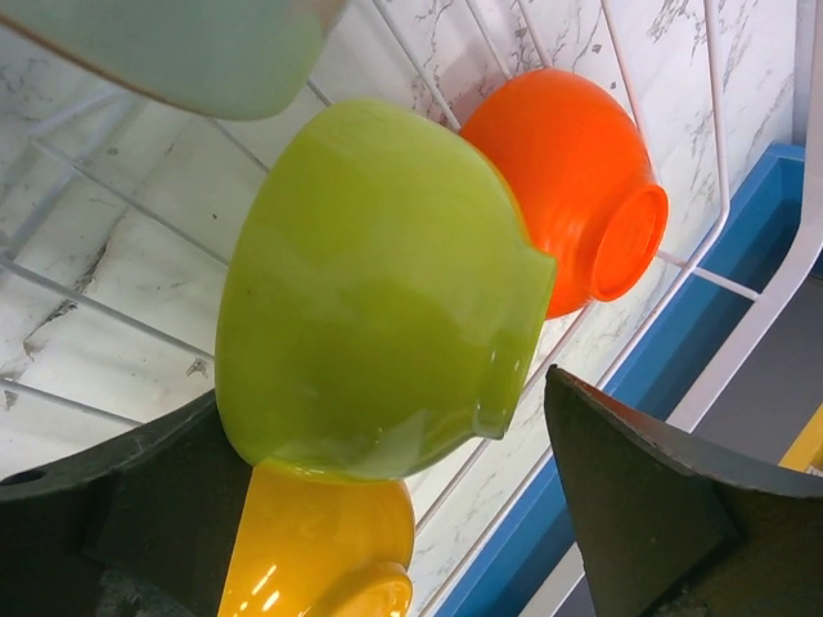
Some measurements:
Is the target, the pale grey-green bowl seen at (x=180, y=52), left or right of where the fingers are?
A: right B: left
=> B
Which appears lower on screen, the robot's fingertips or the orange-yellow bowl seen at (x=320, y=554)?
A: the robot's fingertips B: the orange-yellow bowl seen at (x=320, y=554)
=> B
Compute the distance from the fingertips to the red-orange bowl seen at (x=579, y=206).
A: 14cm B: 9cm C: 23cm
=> B
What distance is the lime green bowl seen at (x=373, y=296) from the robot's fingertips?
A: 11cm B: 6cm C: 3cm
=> B
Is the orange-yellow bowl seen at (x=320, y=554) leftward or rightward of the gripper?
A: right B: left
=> B
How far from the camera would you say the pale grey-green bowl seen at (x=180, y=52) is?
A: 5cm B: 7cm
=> A
